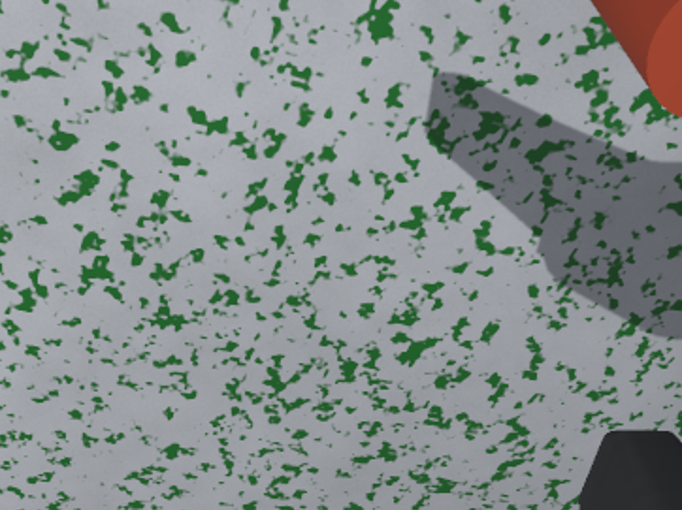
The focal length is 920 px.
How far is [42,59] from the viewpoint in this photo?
0.245m

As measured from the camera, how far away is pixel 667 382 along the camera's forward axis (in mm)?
334

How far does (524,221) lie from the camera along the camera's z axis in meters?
0.287

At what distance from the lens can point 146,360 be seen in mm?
313

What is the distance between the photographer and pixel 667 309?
0.313m

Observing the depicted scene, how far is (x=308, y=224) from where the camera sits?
0.283m

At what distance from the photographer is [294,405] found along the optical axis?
0.331 metres

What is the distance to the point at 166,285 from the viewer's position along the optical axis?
29.4cm

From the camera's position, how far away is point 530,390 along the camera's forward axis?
1.091 feet
